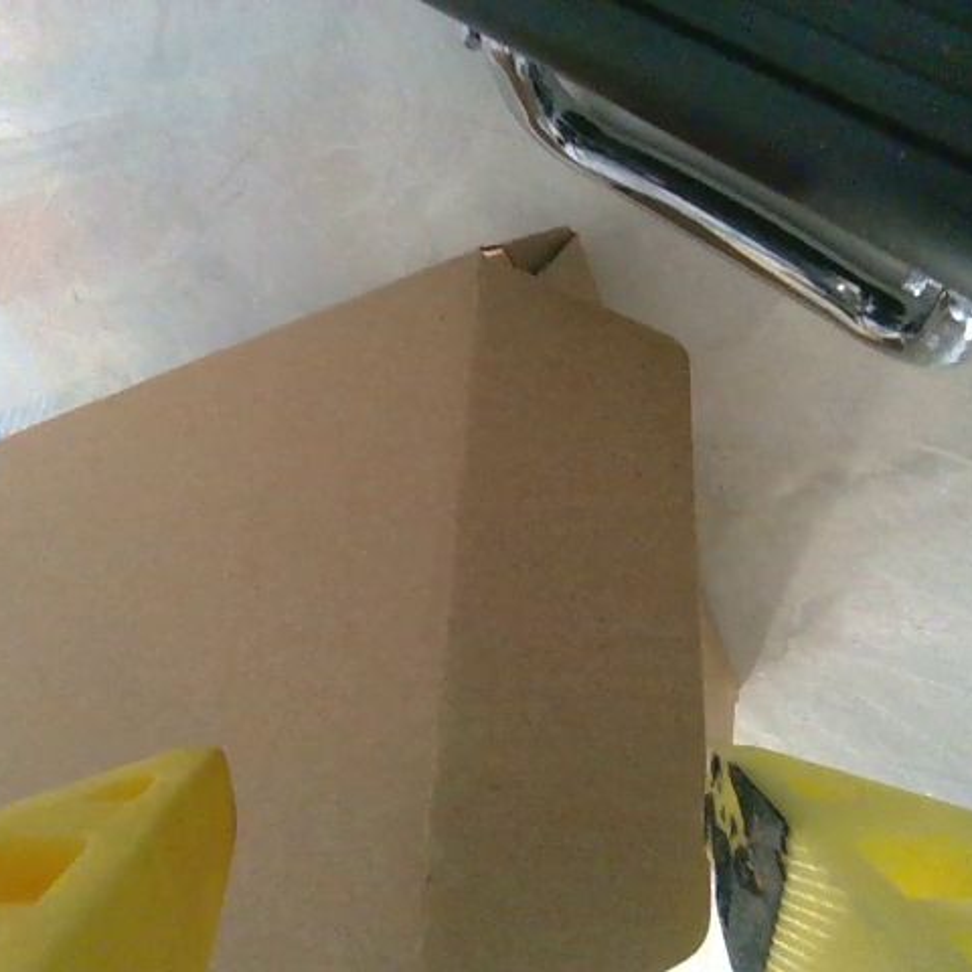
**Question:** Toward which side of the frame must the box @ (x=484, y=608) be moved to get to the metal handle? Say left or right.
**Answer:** right

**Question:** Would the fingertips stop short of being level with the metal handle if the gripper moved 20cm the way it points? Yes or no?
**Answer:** No

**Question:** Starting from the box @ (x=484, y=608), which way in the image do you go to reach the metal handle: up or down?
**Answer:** up

